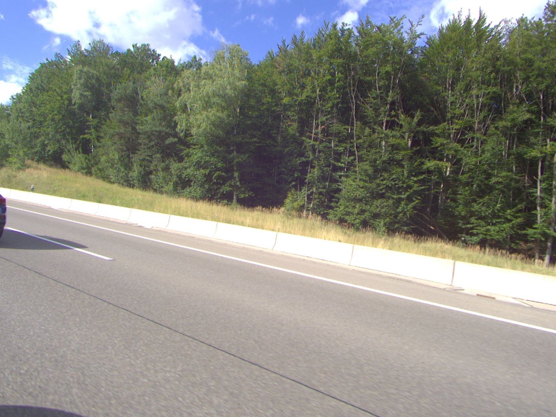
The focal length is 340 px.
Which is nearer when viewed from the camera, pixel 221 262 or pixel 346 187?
pixel 221 262

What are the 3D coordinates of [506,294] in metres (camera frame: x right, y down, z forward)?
(6.83, 2.48, 9.91)

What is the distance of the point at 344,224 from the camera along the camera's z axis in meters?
32.4

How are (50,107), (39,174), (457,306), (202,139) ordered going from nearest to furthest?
1. (457,306)
2. (202,139)
3. (39,174)
4. (50,107)

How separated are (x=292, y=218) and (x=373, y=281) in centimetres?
2159

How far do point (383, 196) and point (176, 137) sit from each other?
26.3 metres

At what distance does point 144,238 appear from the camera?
13.7 meters

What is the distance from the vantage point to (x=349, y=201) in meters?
32.3

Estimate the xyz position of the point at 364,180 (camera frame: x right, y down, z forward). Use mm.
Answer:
(8807, -2695, 34440)

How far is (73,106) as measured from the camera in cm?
5563

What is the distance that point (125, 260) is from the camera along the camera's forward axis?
27.6 feet

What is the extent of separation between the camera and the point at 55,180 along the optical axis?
37922 millimetres

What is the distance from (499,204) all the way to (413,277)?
2452cm

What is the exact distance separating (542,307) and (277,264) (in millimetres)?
7552

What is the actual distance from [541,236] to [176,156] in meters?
38.9

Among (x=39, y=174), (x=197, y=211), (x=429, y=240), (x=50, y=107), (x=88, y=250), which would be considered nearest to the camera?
(x=88, y=250)

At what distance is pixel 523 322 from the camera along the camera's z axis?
697 cm

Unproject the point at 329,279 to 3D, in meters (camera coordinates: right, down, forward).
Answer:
(1.42, 1.89, 9.35)

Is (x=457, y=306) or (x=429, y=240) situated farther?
(x=429, y=240)

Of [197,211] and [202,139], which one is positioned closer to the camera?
[197,211]

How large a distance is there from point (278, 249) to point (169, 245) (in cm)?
446

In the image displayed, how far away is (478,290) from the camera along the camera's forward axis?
10.2m

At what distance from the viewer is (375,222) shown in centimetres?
2991
